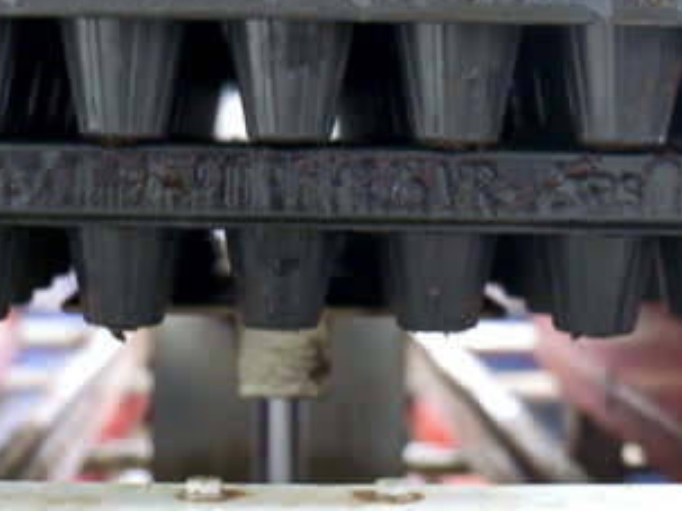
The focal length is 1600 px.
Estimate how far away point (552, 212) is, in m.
0.35
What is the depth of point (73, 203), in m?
0.36
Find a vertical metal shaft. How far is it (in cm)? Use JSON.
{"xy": [280, 440], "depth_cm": 51.9}
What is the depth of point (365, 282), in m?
0.43
